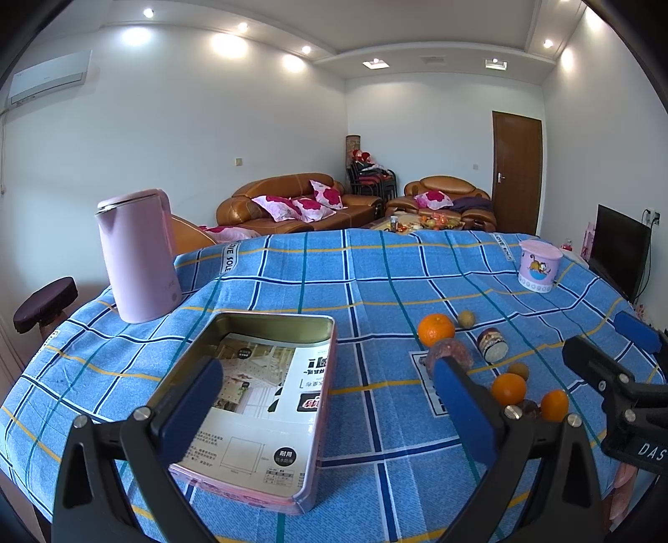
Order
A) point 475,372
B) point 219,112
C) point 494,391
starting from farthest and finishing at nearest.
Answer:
point 219,112, point 475,372, point 494,391

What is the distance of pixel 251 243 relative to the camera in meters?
0.500

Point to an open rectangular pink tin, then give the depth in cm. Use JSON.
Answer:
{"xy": [267, 401], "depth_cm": 22.8}

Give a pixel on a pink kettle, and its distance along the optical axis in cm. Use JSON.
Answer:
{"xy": [138, 259], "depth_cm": 32.4}

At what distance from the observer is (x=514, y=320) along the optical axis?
302 millimetres

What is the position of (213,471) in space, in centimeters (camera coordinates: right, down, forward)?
(-9.3, 15.3, 15.4)

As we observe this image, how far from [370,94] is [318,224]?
3.161m

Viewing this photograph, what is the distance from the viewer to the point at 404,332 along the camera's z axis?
31.7cm

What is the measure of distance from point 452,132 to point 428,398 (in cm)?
437.9

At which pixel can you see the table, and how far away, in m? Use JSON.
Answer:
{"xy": [375, 271], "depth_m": 0.459}

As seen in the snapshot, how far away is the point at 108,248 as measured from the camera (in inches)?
11.62

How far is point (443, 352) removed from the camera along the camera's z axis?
0.221 meters

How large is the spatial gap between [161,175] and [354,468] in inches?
97.74

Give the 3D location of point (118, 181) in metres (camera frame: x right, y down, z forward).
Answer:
(-1.717, -0.858, 1.446)

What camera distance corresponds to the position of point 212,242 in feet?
3.571

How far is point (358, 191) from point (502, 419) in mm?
4140

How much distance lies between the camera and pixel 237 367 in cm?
27.0

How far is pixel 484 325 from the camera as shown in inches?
12.22

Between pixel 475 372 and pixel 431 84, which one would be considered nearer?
pixel 475 372

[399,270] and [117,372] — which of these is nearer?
[117,372]
